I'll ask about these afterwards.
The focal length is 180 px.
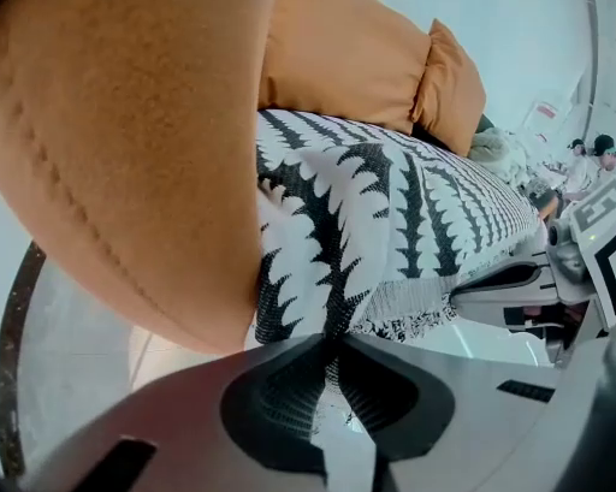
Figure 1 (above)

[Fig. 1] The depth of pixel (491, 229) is 22.0 centimetres.
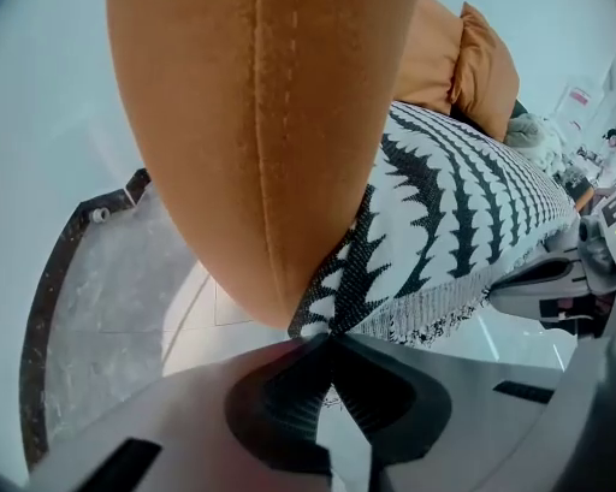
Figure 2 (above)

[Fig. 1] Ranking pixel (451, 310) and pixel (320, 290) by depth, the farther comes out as pixel (451, 310).
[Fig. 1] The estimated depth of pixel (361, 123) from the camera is 38.7 centimetres.
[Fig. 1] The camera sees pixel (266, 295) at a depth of 10.2 centimetres.
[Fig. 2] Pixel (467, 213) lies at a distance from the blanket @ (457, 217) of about 1.8 centimetres.
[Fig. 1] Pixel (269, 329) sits 10.3 centimetres from the camera.
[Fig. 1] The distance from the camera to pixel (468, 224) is 19.5 centimetres.
